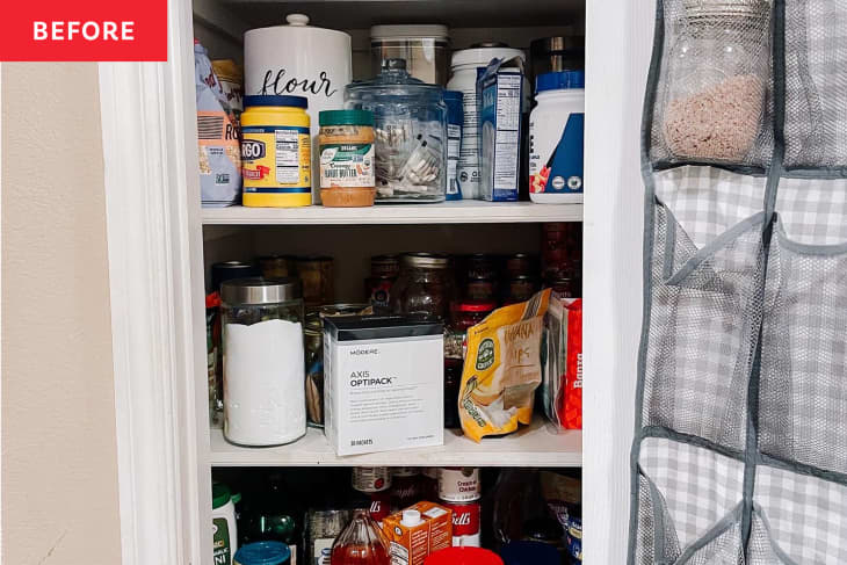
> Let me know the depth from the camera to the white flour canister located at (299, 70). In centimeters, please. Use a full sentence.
The z-distance from the camera to the white flour canister located at (299, 70) is 163.7 centimeters.
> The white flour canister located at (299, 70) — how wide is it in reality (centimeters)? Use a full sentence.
Width-wise, the white flour canister located at (299, 70) comes in at 15.4 centimeters.
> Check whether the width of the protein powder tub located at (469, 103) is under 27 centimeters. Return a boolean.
true
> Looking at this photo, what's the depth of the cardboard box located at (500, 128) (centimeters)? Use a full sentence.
The distance between the lens and the cardboard box located at (500, 128) is 161.2 centimeters.
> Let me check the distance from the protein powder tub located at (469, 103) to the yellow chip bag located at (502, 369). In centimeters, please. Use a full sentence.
In the real scene, the protein powder tub located at (469, 103) and the yellow chip bag located at (502, 369) are separated by 37.0 centimeters, point to point.
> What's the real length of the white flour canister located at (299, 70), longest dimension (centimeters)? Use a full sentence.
A ruler laid along the white flour canister located at (299, 70) would read about 24.4 centimeters.
